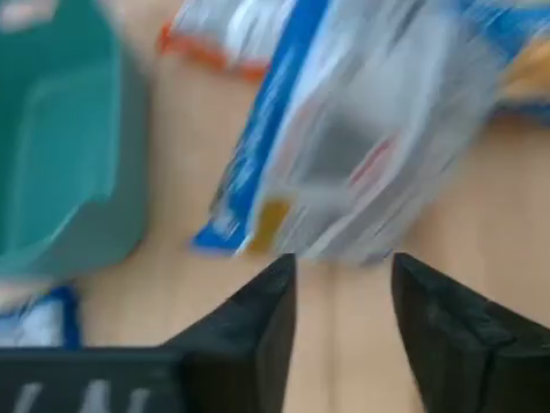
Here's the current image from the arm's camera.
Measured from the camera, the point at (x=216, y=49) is 281 millimeters away.
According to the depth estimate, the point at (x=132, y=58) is 288 millimeters from the camera.
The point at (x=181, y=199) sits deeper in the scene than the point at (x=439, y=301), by 207 millimeters.
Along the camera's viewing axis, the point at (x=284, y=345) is 84 millimeters out.
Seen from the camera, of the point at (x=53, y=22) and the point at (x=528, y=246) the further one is the point at (x=53, y=22).
